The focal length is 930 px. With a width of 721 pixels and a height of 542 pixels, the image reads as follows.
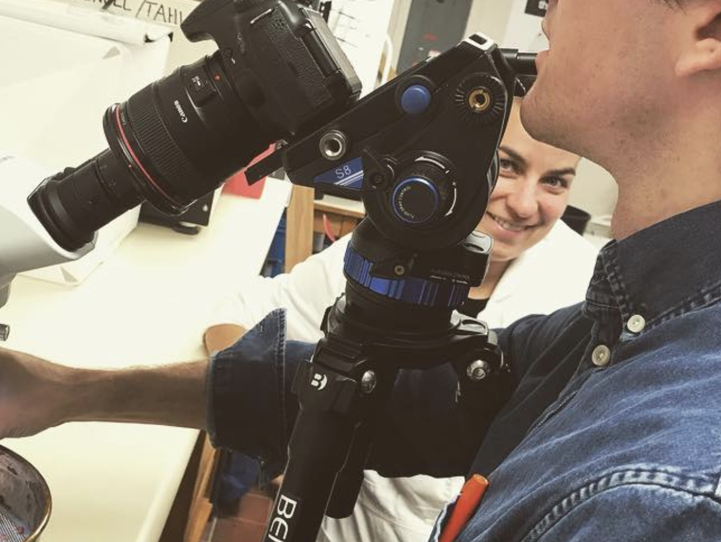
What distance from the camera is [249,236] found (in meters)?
2.16

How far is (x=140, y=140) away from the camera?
0.75 m

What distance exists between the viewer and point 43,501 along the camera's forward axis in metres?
0.81

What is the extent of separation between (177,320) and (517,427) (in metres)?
0.85

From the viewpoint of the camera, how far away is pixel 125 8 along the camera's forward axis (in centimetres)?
178

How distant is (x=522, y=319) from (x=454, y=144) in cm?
38

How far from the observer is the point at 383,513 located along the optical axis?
1460 mm

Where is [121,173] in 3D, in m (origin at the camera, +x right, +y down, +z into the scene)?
(-0.19, -0.08, 0.75)

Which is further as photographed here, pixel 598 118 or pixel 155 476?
pixel 155 476

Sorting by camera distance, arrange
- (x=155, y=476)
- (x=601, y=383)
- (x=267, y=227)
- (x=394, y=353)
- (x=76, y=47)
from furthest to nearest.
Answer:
(x=267, y=227) → (x=76, y=47) → (x=155, y=476) → (x=394, y=353) → (x=601, y=383)

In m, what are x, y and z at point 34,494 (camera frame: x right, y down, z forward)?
(-0.29, 0.20, 0.83)

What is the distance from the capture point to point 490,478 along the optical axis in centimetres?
67

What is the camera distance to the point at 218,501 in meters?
2.51

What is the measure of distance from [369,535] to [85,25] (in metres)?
0.91

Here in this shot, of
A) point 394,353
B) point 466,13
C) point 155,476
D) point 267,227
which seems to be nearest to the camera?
point 394,353

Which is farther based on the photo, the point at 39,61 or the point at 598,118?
the point at 39,61

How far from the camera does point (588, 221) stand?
5925 millimetres

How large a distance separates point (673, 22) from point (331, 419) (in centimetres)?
42

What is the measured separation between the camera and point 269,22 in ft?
2.39

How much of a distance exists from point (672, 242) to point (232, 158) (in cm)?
35

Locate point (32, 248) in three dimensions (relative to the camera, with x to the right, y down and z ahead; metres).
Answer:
(-0.26, -0.02, 0.74)

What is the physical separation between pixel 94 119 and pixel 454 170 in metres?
0.93
